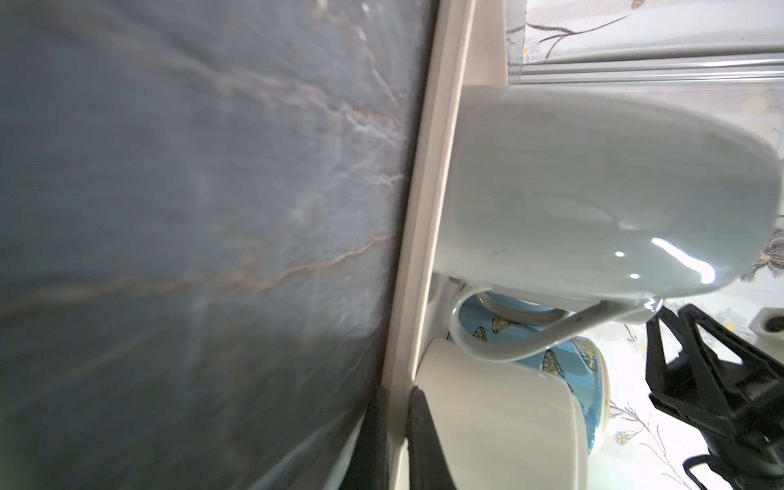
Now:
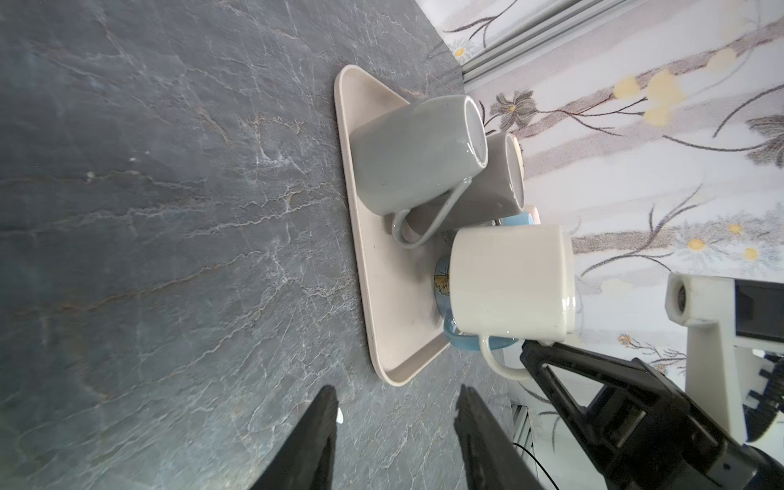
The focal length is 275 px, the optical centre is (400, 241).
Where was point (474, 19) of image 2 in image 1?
[555, 24]
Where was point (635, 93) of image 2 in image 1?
hidden
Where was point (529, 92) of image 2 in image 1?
hidden
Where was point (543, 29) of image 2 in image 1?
[606, 68]
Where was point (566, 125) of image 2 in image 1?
hidden
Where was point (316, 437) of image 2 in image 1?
on the gripper
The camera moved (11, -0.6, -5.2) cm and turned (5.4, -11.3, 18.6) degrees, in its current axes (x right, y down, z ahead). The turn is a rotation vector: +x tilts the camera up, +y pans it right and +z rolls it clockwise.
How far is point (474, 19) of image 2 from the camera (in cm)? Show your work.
Match in image 1: (555, 24)
Lens distortion: small, but non-square pixels can throw off triangulation
Depth by eye ~ 54.1 cm
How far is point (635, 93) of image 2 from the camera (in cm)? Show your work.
Match in image 1: hidden, so can't triangulate
Depth by eye ~ 50.1 cm
